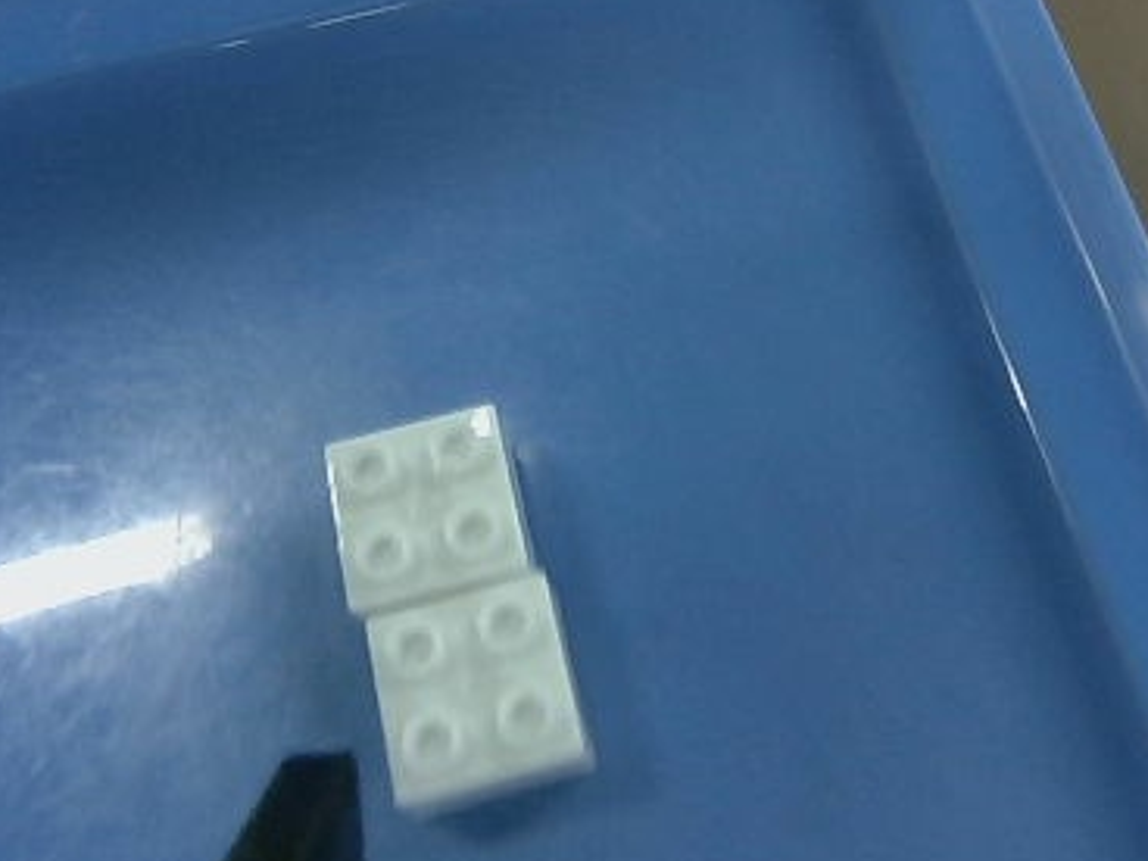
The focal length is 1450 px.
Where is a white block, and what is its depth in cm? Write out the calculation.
Location: (475, 687)
Edge pixels: (449, 600), (497, 790)
Apparent span = √((497 − 449)² + (790 − 600)²) = 196 px
Physical span ≈ 3.4 cm
Depth = focal length × physical span ÷ apparent span = 1450 × 3.4 ÷ 196 = 25.2 cm
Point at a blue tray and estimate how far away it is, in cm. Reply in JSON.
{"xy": [641, 116], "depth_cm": 33.4}
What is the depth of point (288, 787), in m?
0.136
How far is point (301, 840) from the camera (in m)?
0.126
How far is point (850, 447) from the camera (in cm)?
30.1
